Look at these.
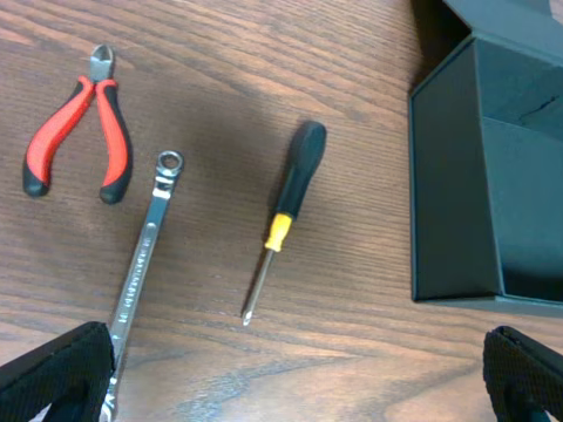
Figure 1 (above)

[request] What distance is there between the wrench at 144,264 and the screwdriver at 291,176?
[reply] ~10.9 centimetres
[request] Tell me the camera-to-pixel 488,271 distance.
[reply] It's about 21.5 centimetres away.
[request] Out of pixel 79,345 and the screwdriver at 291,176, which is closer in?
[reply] Pixel 79,345 is closer.
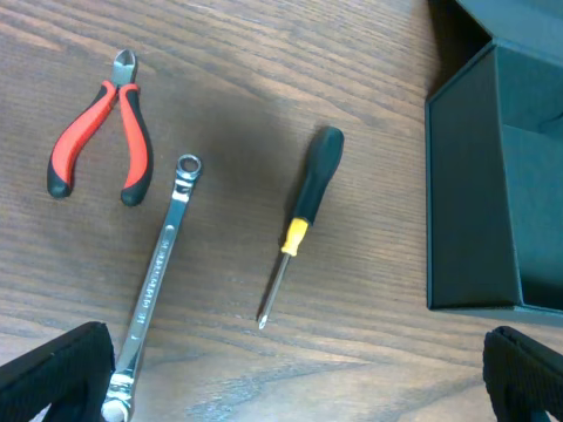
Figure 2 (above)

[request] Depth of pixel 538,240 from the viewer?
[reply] It's roughly 31.5 centimetres from the lens.
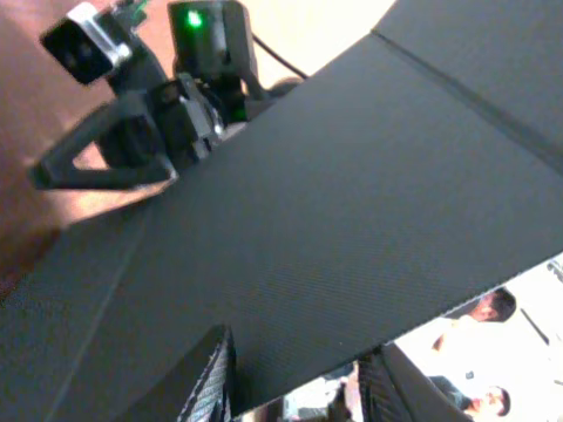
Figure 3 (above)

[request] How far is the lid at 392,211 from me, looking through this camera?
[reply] It's roughly 10.4 centimetres from the lens.
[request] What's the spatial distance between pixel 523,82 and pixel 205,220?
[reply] approx 13.4 centimetres
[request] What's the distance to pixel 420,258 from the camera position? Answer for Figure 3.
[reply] 8.8 centimetres or so.
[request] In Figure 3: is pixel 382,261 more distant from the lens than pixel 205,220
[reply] nope
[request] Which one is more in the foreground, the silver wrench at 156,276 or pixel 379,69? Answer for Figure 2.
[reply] That would be the silver wrench at 156,276.
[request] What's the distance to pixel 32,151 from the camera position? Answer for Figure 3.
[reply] That's 29.6 centimetres.
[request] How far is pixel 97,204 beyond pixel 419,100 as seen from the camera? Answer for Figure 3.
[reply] Approximately 22.3 centimetres.
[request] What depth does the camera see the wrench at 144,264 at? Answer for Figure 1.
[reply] Close to 22.9 centimetres.
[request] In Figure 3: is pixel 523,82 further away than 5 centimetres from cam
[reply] yep
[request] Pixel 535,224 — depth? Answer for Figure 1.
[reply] Maybe 32.7 centimetres.
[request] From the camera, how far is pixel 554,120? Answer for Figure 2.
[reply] Depth: 32.7 centimetres.
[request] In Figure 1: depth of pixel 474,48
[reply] It's about 25.8 centimetres away.
